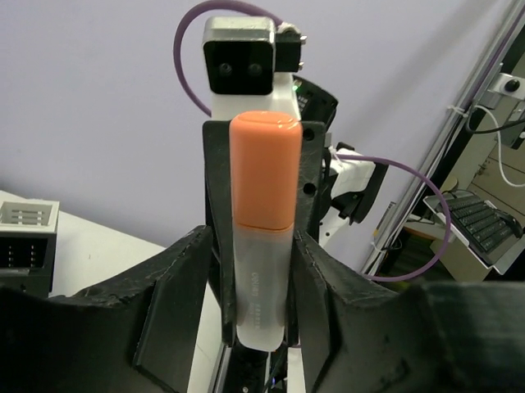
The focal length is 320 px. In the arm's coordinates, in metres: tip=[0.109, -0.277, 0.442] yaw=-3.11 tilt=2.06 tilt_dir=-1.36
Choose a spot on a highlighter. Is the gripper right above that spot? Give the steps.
Highlighter: pixel (265, 138)
Going straight down, the gripper lands at: (238, 265)
Gap right in the picture ≈ -0.009 m, after correcting for the viewing angle (in raw pixels, the point is right of the landing spot)
Gap up in the picture ≈ -0.024 m, after correcting for the viewing angle (in raw pixels, the point is above the landing spot)
Picture right, in the arm's axes = (cos(yaw), sin(yaw)) = (cos(-3.11), sin(-3.11)) = (-1.000, -0.032)
Picture up, in the arm's axes = (-sin(yaw), cos(yaw)) = (0.032, -1.000)
Move = gap right × picture right + gap up × picture up = -0.009 × (-1.000, -0.032) + (-0.024) × (0.032, -1.000) = (0.008, 0.024) m
Target = tip + move = (0.109, -0.277) + (0.008, 0.024) = (0.117, -0.253) m
Distance to move = √(0.008² + 0.024²) = 0.025 m
Lined up (within 0.02 m)? 0.025 ≥ 0.02, so no
